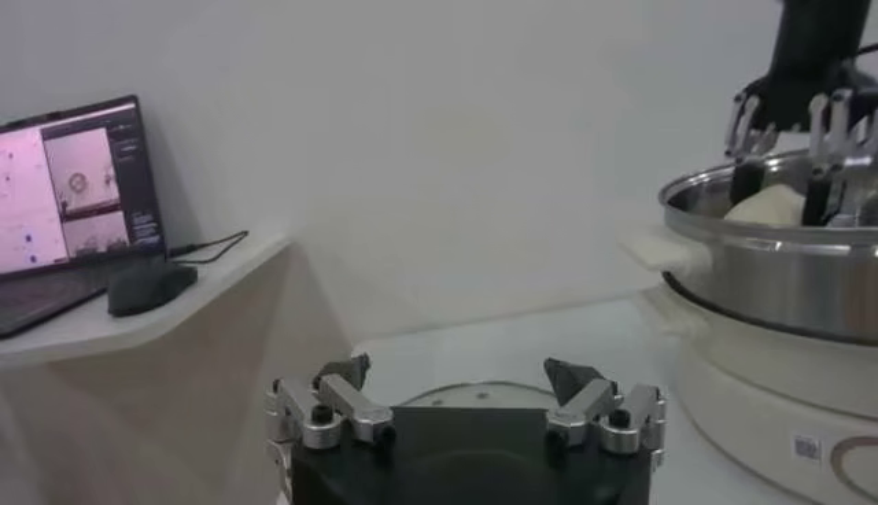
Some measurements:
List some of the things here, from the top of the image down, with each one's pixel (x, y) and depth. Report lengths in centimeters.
- laptop: [78, 203], 70.2 cm
- black computer mouse: [137, 290], 46.3 cm
- white wall shelf: [87, 330], 44.1 cm
- white electric steamer pot: [777, 367], 31.4 cm

